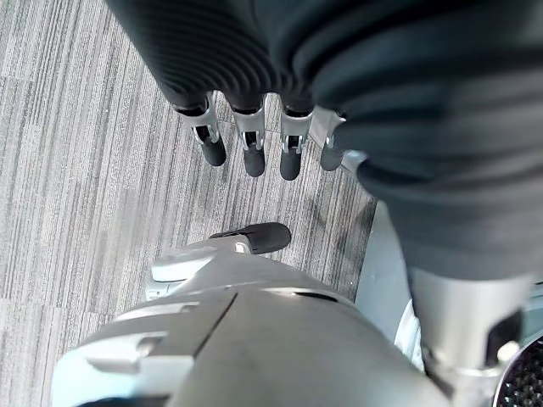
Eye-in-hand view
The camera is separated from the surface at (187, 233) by 56.2 centimetres.
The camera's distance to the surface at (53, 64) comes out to 53.3 centimetres.
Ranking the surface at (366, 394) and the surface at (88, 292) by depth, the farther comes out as the surface at (88, 292).
